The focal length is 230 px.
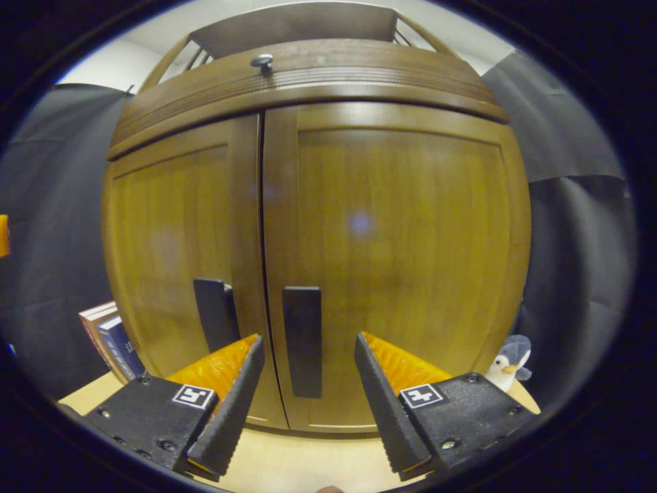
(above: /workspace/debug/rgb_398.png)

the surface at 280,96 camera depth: 16.3 centimeters
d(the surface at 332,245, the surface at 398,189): 8.3 centimeters
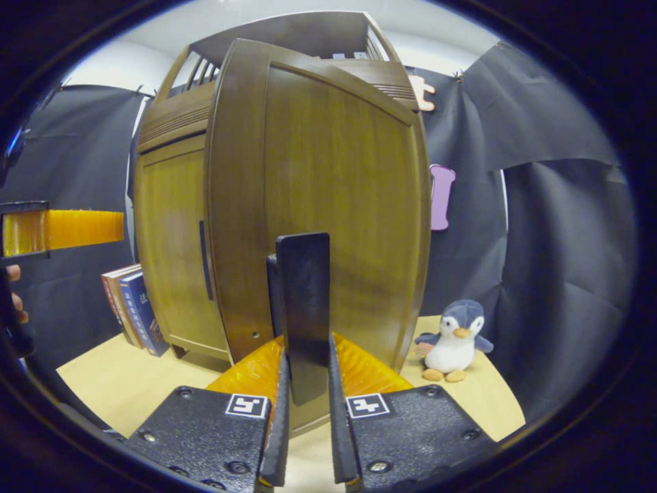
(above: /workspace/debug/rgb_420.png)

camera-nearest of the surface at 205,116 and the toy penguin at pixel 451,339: the surface at 205,116
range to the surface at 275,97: 13.4 centimeters
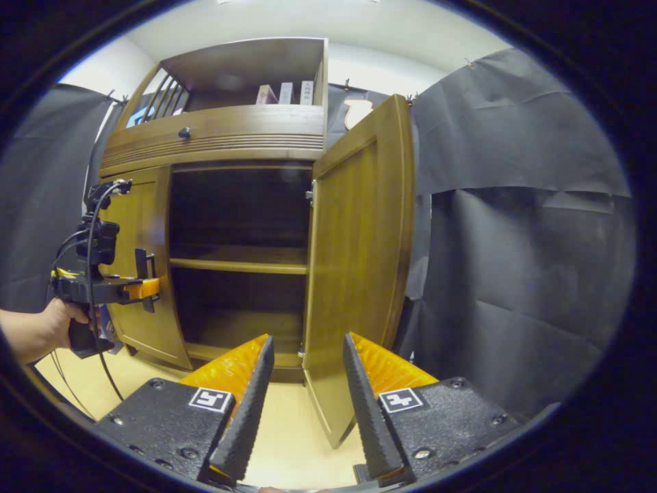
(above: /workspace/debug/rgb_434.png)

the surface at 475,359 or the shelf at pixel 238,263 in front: the shelf at pixel 238,263
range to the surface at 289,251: 57.9 centimeters
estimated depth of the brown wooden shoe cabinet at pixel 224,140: 34.3 centimeters
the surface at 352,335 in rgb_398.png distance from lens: 21.0 centimeters
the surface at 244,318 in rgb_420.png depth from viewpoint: 14.1 centimeters
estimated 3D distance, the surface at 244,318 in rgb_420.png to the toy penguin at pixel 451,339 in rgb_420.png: 45.7 centimeters
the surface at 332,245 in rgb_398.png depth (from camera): 19.6 centimeters
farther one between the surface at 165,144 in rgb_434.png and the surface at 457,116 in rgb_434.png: the surface at 457,116 in rgb_434.png
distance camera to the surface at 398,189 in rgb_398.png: 18.2 centimeters
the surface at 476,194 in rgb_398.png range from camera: 17.4 centimeters
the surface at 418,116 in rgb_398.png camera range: 16.7 centimeters
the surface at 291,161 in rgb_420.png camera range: 15.6 centimeters
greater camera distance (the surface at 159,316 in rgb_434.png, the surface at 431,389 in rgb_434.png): the surface at 159,316 in rgb_434.png
